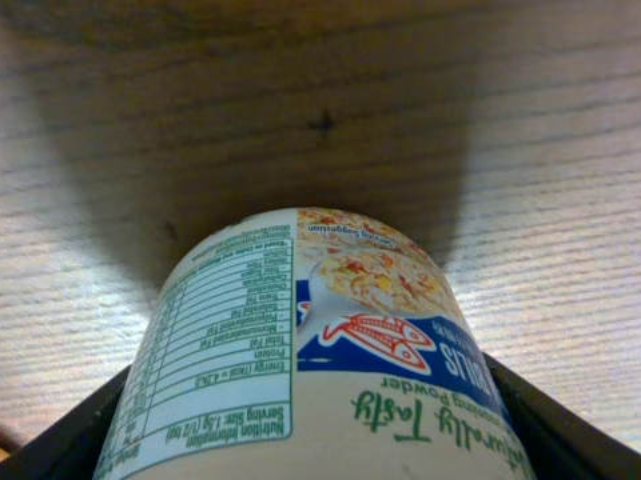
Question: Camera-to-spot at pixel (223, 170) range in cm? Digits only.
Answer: 8.3

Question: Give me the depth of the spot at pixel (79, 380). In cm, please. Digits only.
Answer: 11.6

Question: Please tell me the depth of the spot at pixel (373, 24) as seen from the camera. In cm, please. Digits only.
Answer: 7.0

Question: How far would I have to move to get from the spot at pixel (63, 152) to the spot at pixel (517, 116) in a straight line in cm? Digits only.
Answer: 8.5

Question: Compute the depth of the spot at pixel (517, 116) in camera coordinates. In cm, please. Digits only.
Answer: 8.3

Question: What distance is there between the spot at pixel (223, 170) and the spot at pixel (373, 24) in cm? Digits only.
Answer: 3.7

